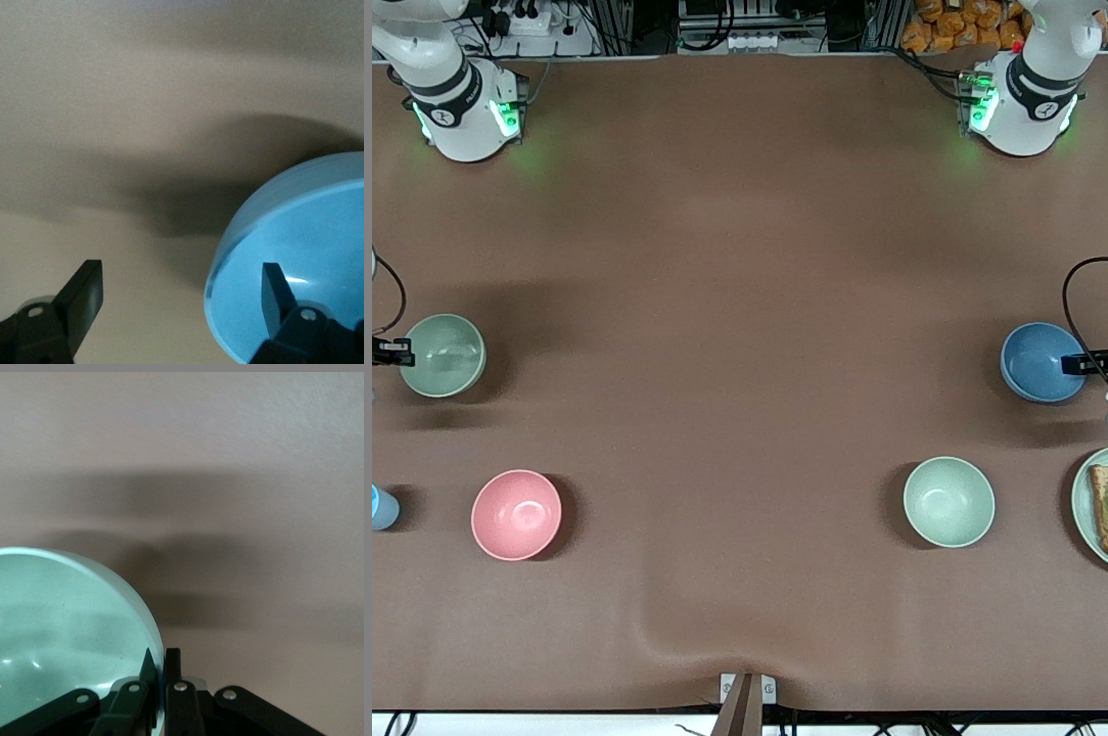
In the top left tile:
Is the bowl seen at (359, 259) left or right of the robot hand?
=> I'd say right.
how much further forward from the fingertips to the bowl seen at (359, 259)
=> Around 0.029 m to go.
